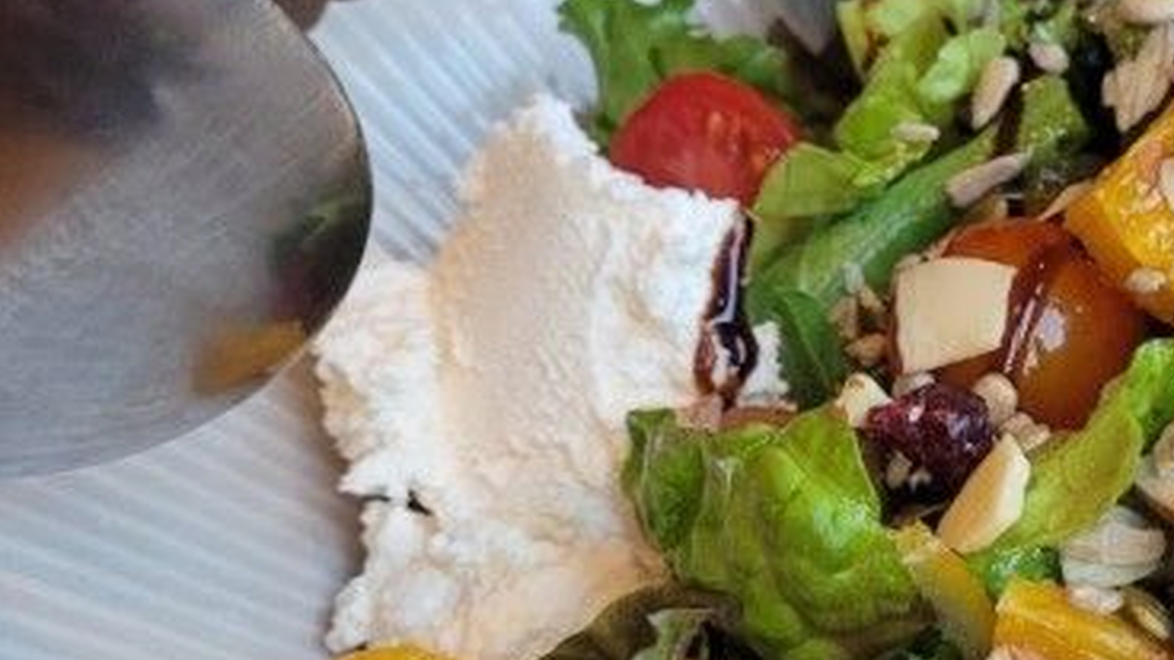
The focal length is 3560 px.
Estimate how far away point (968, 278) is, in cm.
41.9
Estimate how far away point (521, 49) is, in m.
0.485
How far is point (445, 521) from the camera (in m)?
0.421
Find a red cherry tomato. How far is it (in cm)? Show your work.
Pixel: (1054, 320)
Opposite edges: (1012, 218), (1086, 419)
Apparent size = sqrt((1086 - 1012)**2 + (419 - 218)**2) = 214 px
Actual size ~ 2.5 cm
Depth = focal length * actual size / apparent size = 3560 * 2.5 / 214 = 41.6 cm
